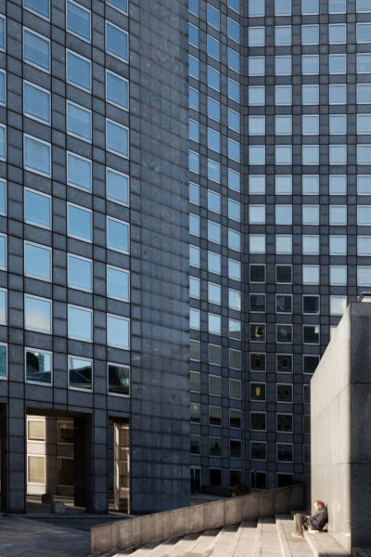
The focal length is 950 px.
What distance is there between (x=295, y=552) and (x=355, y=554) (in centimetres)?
310

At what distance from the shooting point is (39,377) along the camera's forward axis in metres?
50.2

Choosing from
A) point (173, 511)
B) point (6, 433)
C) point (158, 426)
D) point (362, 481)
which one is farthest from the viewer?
point (158, 426)

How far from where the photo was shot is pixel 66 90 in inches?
2127

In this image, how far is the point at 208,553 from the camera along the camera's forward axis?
92.5 ft

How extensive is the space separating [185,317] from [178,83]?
15755 millimetres

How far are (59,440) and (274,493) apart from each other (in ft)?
102

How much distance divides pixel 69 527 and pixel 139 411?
13271 mm

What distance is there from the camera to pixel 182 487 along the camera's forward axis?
195 feet

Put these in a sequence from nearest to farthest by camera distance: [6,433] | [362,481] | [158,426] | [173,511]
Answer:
[362,481], [173,511], [6,433], [158,426]

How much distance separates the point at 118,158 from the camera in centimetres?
5731

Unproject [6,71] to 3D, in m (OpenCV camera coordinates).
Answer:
(-9.45, -10.97, 50.31)

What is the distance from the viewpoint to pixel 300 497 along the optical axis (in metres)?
42.3

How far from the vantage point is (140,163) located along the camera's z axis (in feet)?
194

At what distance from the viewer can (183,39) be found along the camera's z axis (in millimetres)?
64688

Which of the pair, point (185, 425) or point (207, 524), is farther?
point (185, 425)

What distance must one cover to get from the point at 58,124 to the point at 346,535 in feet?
114

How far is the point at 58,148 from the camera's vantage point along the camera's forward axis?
53094 millimetres

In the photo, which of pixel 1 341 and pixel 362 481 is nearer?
pixel 362 481

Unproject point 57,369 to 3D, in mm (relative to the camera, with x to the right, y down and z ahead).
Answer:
(-6882, 4880, 51312)

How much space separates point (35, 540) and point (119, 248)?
2224cm

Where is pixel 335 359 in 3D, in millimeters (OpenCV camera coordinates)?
(4421, 2395, 28062)
